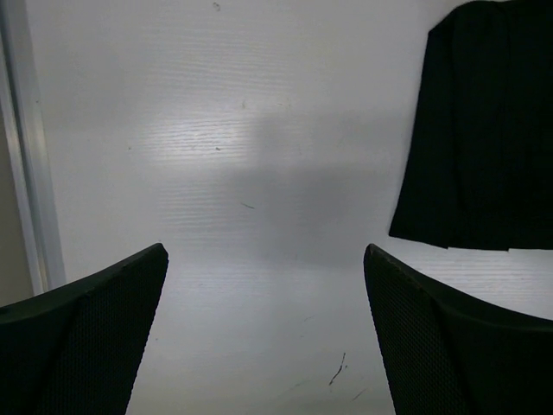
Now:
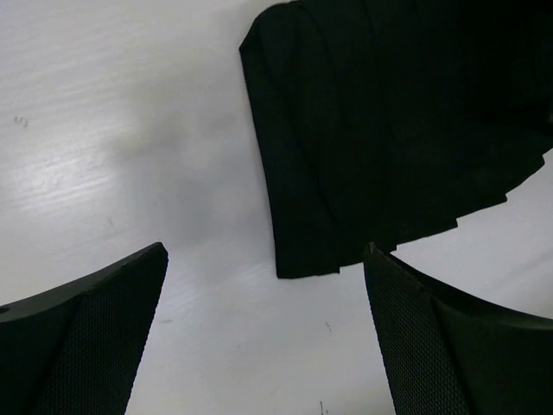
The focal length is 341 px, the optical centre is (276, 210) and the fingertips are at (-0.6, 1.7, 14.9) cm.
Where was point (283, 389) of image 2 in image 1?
[318, 321]
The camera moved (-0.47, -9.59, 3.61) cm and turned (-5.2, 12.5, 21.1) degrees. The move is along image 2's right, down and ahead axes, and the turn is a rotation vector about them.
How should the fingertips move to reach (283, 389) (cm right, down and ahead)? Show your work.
In image 1: (318, 321)
Lens distortion: small
Corrected for the turn = (318, 321) rotated by (5.2, -12.5, -21.1) degrees = (275, 279)
Shift in y = 279 - 389 = -110 px
Pixels from centre = 279 - 210 = 69 px
Depth = (focal length * move down - pixels from centre * move ahead) / shift = (341 * (-9.59) - 69 * 3.61) / (-110) = (-3270.19 - 249.09) / (-110) = -3519.28 / (-110) = 32.0 cm
Right of the camera = (x - centre x) * depth / focal length = (283 - 276) * 32.0 / 341 = 0.7 cm
Down from the camera = (y - centre y) * depth / focal length = (389 - 210) * 32.0 / 341 = 16.8 cm
From the fingertips = (right, down, depth) - fingertips = (0.7, 16.8, 32.0) - (-0.6, 1.7, 14.9) = (1.3, 15.1, 17.1) cm
Between the fingers? no
